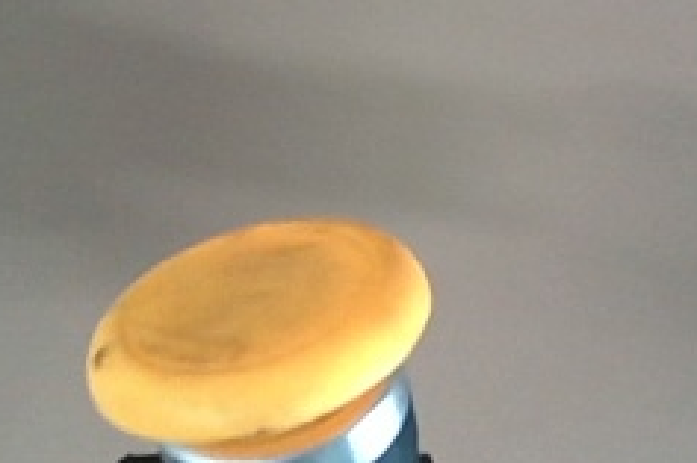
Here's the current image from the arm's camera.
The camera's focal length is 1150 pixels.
Does the yellow button at 252,343 measure wider than 2 centimeters across?
Options: Yes | No
-> Yes
